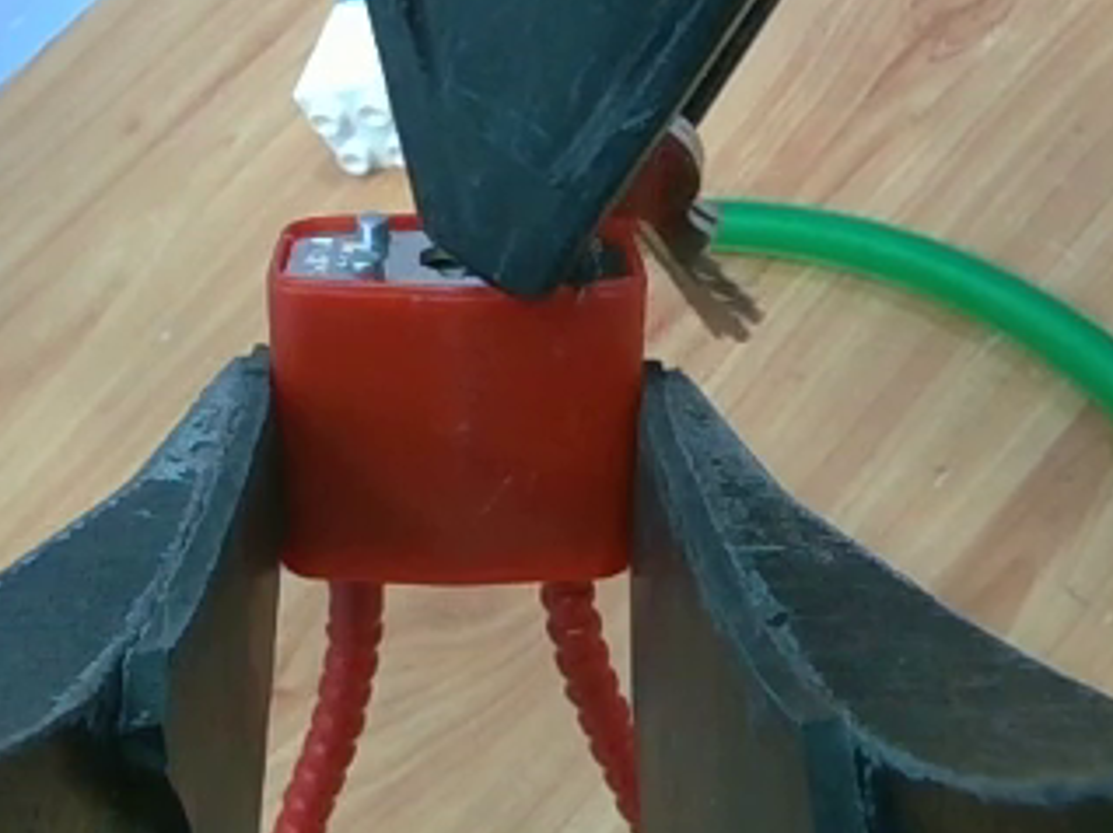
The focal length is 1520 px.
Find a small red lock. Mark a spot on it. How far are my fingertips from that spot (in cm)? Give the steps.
Where the fingertips would meet: pixel (471, 395), depth ≈ 14.9 cm
Small red lock: pixel (453, 386), depth ≈ 13.1 cm
Ahead = object depth - fingertip depth = 13.1 - 14.9 = -1.8 cm
Right of the fingertips ≈ -0.1 cm
Down from the fingertips ≈ -0.3 cm
Straight-line distance = sqrt(ahead^2 + right^2 + down^2) = sqrt((-1.8)^2 + (-0.1)^2 + (-0.3)^2) = 1.8 cm
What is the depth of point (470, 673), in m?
0.30
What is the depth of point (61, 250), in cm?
48.3
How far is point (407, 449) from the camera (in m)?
0.13
